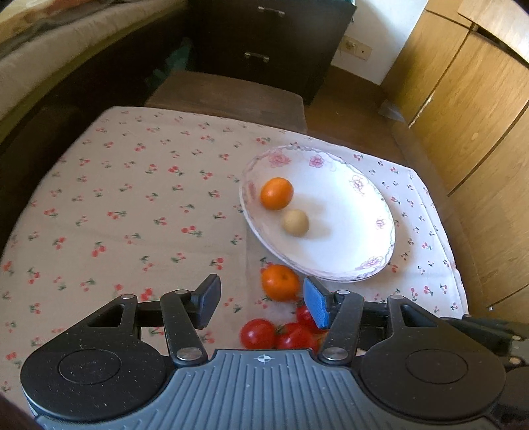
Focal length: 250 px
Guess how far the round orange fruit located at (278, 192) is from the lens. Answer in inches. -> 10.0 inches
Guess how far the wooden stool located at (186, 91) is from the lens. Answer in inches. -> 14.8 inches
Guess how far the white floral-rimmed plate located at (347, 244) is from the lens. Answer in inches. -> 10.5 inches
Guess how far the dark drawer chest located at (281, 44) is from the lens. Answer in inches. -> 28.6 inches
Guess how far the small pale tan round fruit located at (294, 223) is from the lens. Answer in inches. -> 9.6 inches
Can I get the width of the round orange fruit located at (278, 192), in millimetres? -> 35 millimetres
